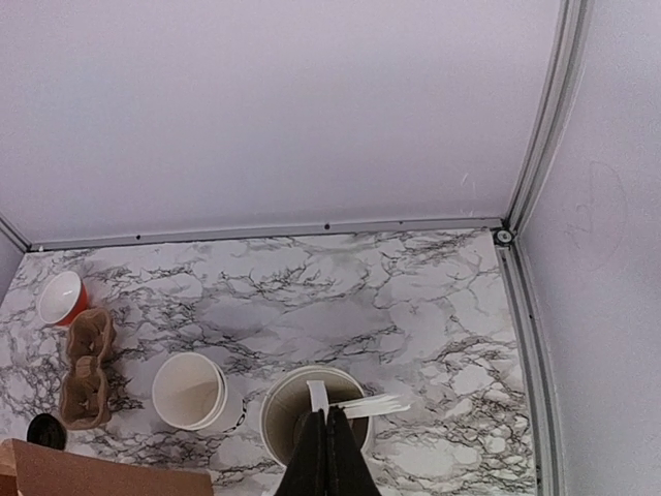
Query: is the spot at pixel (413, 404) behind the spot at pixel (42, 270) depth-wise
Result: no
Query: The spot at pixel (541, 17): more than 60 cm from the lens or not?
Result: no
Query: quick check: the spot at pixel (353, 479) or the spot at pixel (244, 474) closer to cam?
Result: the spot at pixel (353, 479)
Query: depth check: the spot at pixel (240, 466) vs the spot at pixel (336, 338), which is farther
Result: the spot at pixel (336, 338)
